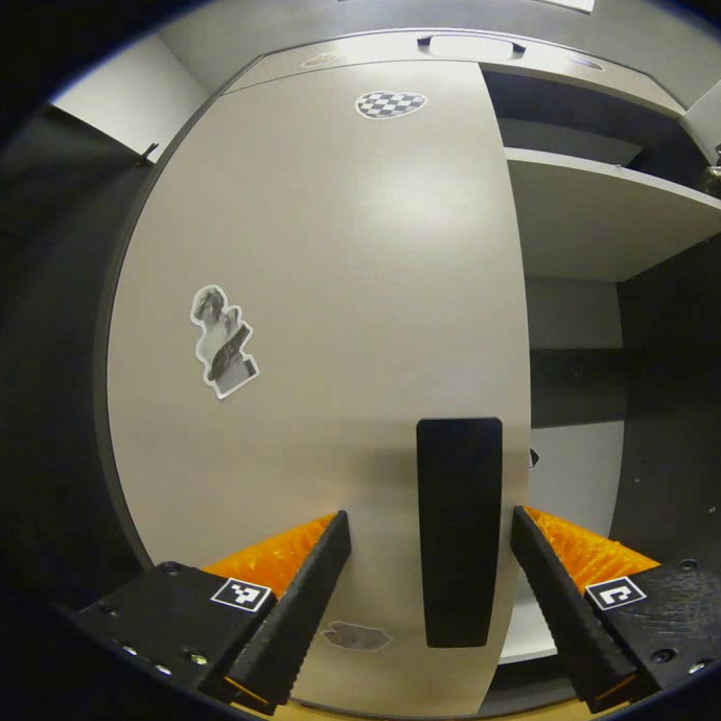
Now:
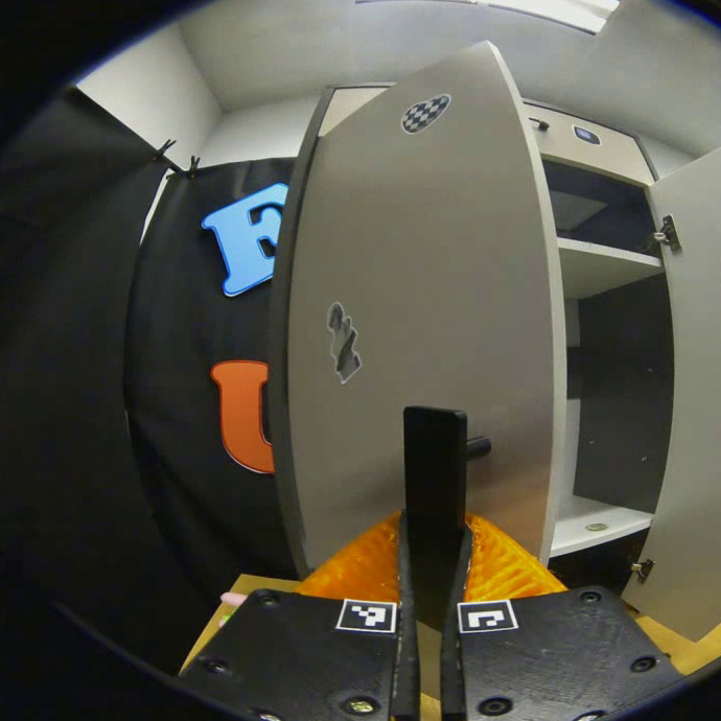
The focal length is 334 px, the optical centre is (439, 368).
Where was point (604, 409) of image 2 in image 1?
[662, 432]
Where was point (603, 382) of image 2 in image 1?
[662, 395]
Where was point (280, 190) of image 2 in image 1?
hidden
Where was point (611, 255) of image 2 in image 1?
[658, 185]
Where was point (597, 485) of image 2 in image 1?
[646, 535]
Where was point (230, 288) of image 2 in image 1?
hidden
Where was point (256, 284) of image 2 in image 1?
hidden
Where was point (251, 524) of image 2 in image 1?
hidden
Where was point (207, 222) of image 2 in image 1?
hidden
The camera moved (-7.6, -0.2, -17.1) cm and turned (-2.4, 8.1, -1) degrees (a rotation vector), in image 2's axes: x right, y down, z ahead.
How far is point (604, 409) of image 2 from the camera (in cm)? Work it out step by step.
Same point in image 1: (662, 432)
Lens distortion: too large to triangulate
Depth ≈ 58.9 cm
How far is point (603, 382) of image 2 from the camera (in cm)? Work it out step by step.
Same point in image 1: (662, 395)
Lens distortion: too large to triangulate
Depth ≈ 59.1 cm
